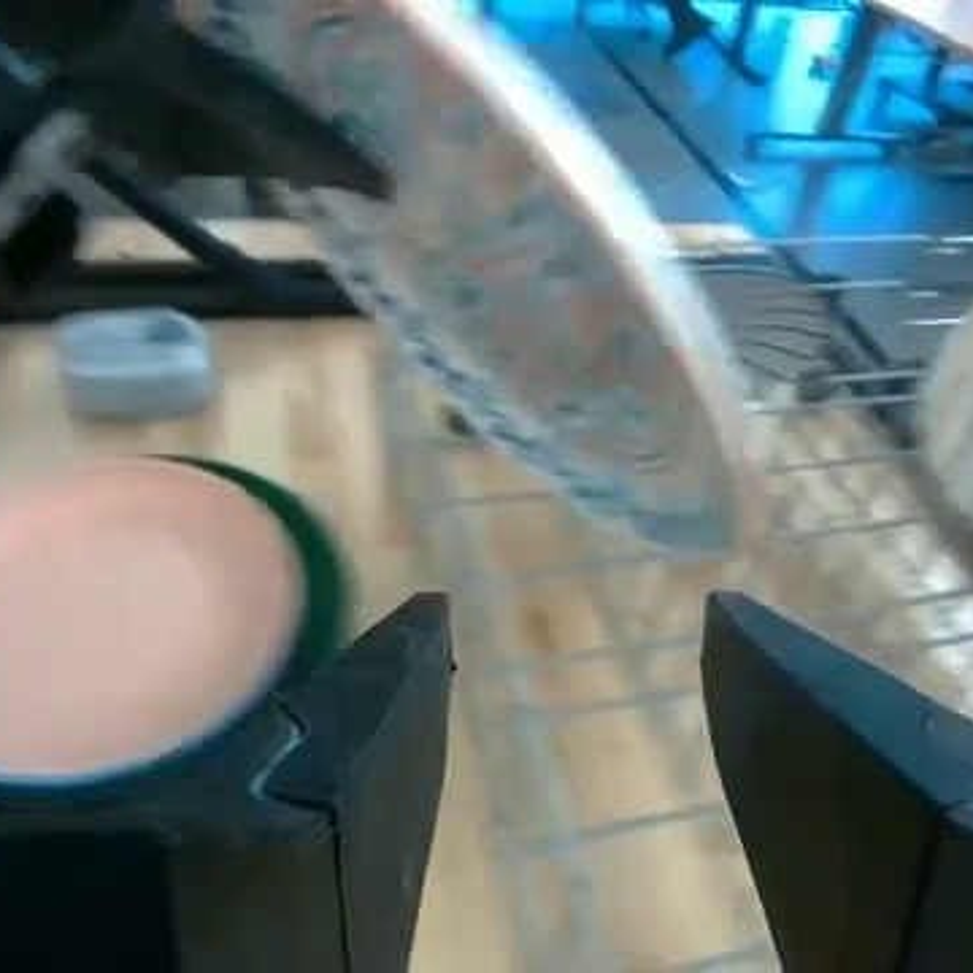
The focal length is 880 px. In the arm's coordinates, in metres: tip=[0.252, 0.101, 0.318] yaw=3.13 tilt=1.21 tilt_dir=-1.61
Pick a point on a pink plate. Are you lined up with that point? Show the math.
Pink plate: pixel (93, 622)
Going straight down, the gripper lands: below the picture
Error right in the picture ~ -0.212 m
Error up in the picture ~ 0.222 m
Picture right, in the arm's axes = (cos(yaw), sin(yaw)) = (cos(3.13), sin(3.13)) = (-1.000, 0.012)
Picture up, in the arm's axes = (-sin(yaw), cos(yaw)) = (-0.012, -1.000)
Move = error right * picture right + error up * picture up = -0.212 * (-1.000, 0.012) + 0.222 * (-0.012, -1.000) = (0.209, -0.225) m
New position = tip + move = (0.252, 0.101) + (0.209, -0.225) = (0.461, -0.124) m
Distance to move = sqrt(0.209**2 + (-0.225)**2) = 0.307 m
Lined up (within 0.02 m)? 0.307 >= 0.02, so no
